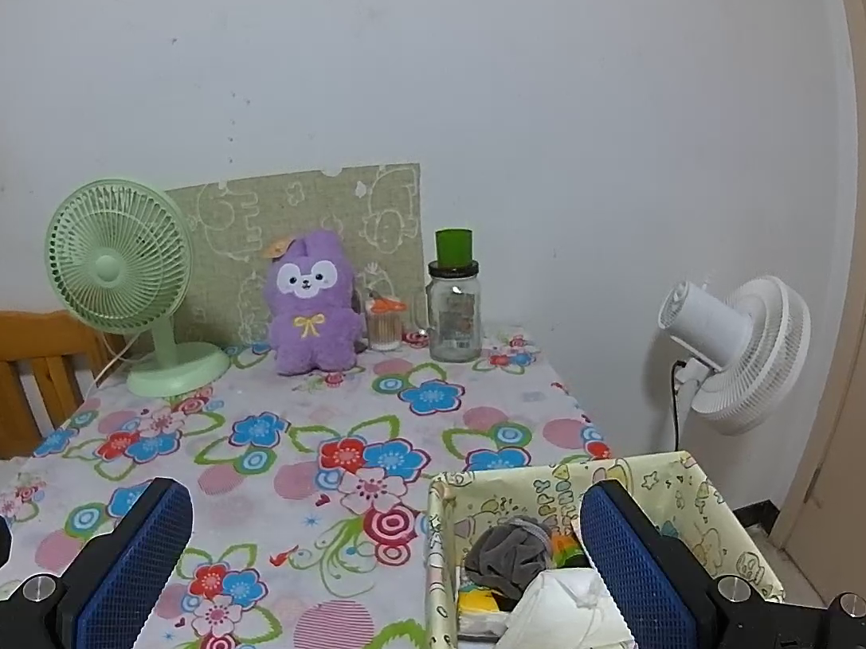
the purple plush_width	5 inches
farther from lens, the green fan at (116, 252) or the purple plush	The purple plush
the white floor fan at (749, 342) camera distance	25 inches
